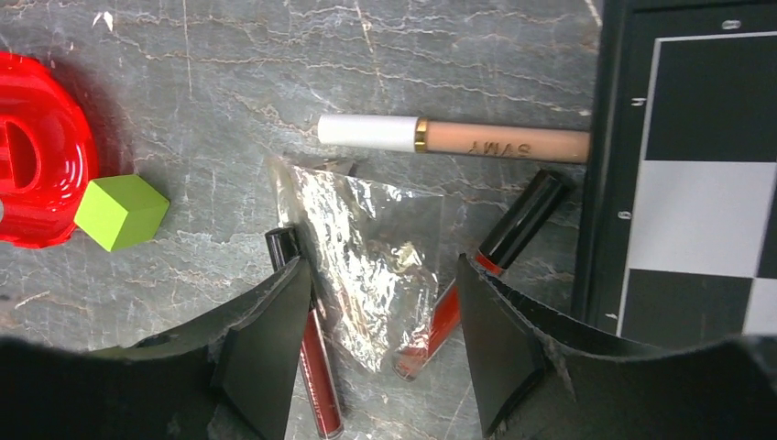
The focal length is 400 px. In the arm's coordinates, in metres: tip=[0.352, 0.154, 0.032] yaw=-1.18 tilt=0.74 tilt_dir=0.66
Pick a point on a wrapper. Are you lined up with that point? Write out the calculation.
Wrapper: at (367, 229)
Where the gripper would land if lowered straight down: (394, 252)
Offset right in the picture ≈ -0.011 m
Offset up in the picture ≈ 0.009 m
Picture right, in the arm's axes = (cos(yaw), sin(yaw)) = (cos(-1.18), sin(-1.18)) = (0.381, -0.925)
Picture up, in the arm's axes = (-sin(yaw), cos(yaw)) = (0.925, 0.381)
Move = offset right × picture right + offset up × picture up = -0.011 × (0.381, -0.925) + 0.009 × (0.925, 0.381) = (0.004, 0.014) m
Goal = tip + move = (0.352, 0.154) + (0.004, 0.014) = (0.356, 0.168) m
Distance to move = √(0.004² + 0.014²) = 0.015 m
Lined up (within 0.02 m)? 0.015 < 0.02, so yes
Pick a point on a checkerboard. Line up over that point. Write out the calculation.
Checkerboard: at (696, 183)
Where the gripper would land if lowered straight down: (394, 252)
Offset right in the picture ≈ 0.100 m
Offset up in the picture ≈ 0.032 m
Picture right, in the arm's axes = (cos(yaw), sin(yaw)) = (cos(-1.18), sin(-1.18)) = (0.381, -0.925)
Picture up, in the arm's axes = (-sin(yaw), cos(yaw)) = (0.925, 0.381)
Move = offset right × picture right + offset up × picture up = 0.100 × (0.381, -0.925) + 0.032 × (0.925, 0.381) = (0.068, -0.080) m
Goal = tip + move = (0.352, 0.154) + (0.068, -0.080) = (0.420, 0.074) m
Distance to move = √(0.068² + (-0.080)²) = 0.105 m
Lined up already (within 0.02 m)? 0.105 ≥ 0.02, so no
